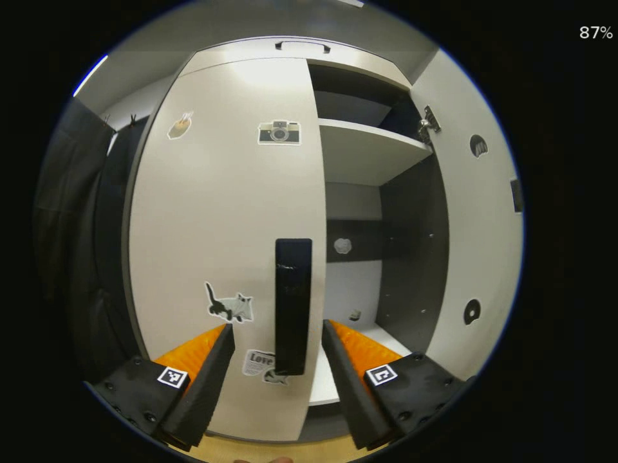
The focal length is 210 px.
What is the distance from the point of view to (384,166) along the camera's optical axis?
1.287ft

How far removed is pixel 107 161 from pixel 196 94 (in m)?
0.815

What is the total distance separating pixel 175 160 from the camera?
0.190 m

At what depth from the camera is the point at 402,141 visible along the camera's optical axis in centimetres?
28.9

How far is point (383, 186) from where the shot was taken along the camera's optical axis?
493 millimetres

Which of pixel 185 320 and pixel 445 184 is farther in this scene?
pixel 445 184

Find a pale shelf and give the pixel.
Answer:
(373,152)

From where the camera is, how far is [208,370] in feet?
0.257

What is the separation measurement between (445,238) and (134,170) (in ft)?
1.576

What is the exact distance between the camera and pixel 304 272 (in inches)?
6.04

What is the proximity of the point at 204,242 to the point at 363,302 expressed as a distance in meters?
0.439

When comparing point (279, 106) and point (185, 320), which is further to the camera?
point (279, 106)

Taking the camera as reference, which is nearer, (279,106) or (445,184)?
(279,106)

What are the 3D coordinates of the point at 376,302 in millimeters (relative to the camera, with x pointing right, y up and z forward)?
(187, -210, 496)

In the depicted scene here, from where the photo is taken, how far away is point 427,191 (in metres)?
0.339

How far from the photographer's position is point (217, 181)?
193mm

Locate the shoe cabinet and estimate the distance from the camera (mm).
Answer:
(418,212), 374 mm

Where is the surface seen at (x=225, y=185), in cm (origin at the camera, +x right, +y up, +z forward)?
(-8.4, 5.4, 19.3)

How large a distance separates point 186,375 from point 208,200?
17.9cm
